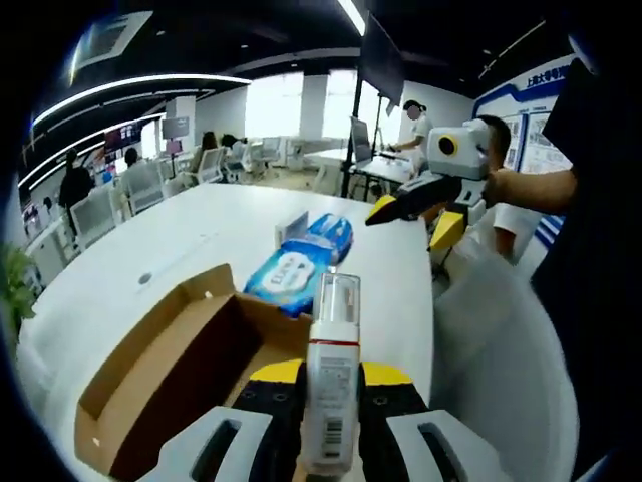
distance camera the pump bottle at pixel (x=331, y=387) 3.6 inches
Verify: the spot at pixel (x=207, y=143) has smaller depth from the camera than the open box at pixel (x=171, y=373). no
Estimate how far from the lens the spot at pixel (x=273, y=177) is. 155.5 inches
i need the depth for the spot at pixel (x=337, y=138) 152.8 inches
